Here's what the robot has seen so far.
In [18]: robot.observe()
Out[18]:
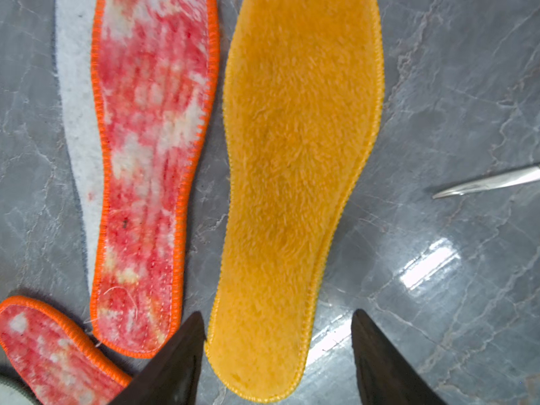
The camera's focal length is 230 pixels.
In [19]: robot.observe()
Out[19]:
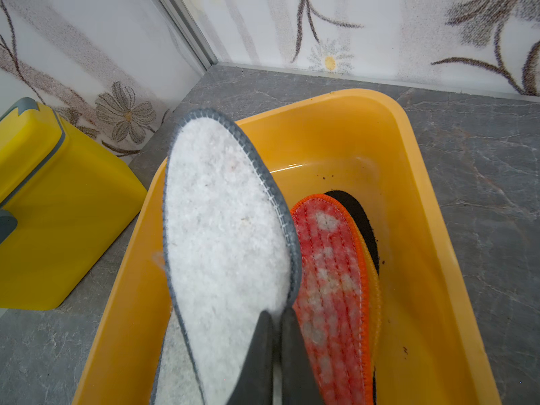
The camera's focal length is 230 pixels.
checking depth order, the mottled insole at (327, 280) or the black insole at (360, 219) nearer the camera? the mottled insole
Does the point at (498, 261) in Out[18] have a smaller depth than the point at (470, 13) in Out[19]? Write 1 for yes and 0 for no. 1
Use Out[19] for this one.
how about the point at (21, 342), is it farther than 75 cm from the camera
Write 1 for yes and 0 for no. 0
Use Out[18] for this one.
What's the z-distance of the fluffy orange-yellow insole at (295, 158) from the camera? 11.3 cm
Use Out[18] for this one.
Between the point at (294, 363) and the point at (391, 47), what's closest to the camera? the point at (391, 47)
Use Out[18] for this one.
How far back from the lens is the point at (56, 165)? 17.2 cm
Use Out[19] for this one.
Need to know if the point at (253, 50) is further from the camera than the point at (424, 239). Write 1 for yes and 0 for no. 1
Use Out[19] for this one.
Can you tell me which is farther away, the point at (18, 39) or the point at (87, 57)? the point at (87, 57)
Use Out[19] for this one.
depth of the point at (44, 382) 28.6 cm
